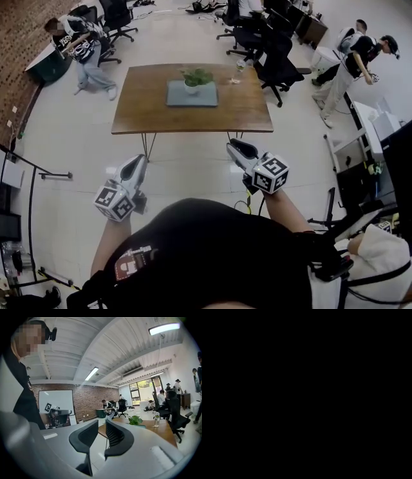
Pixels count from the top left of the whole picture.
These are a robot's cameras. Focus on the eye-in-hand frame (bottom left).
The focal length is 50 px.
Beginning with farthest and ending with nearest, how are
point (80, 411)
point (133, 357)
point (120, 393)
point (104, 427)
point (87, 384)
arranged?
point (120, 393)
point (87, 384)
point (80, 411)
point (133, 357)
point (104, 427)

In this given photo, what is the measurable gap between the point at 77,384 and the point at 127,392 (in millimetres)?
4961

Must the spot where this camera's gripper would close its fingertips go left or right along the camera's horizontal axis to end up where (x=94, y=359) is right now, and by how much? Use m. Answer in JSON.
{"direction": "left", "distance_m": 0.321}

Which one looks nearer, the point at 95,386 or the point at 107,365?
the point at 107,365

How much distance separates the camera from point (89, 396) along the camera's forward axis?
3311 millimetres

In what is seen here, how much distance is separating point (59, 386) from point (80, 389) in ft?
4.258

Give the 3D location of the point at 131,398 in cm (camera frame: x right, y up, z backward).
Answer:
(321.0, -13.5, -477.4)

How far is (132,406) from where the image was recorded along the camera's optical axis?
4.774 m

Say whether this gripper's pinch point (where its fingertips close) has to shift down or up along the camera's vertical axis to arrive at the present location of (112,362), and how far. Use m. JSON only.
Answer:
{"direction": "up", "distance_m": 1.741}

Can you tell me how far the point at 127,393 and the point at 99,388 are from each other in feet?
10.525

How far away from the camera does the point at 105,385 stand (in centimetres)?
458.2

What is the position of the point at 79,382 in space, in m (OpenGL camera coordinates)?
(-1.540, 0.937, -2.950)

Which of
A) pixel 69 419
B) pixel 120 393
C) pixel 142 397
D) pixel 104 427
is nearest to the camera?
pixel 104 427

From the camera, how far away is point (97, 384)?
12.935ft

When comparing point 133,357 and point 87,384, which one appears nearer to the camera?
point 133,357

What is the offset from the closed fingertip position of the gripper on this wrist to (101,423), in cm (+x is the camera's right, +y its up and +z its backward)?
(-3.9, -137.8, -226.9)

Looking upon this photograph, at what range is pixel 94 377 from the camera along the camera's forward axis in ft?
10.860

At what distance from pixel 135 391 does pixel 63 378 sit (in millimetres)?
6423

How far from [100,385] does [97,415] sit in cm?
249.3

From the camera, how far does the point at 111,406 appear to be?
2.447m

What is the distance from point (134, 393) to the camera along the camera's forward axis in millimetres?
4673

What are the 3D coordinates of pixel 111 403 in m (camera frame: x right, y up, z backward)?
(0.478, -0.370, -2.505)

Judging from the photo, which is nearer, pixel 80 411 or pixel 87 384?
pixel 80 411

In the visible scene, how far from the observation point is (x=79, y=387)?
2951mm

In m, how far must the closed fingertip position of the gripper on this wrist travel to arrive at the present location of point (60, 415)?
0.278

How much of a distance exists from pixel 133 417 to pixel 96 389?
137.82 inches

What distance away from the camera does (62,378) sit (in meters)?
2.263
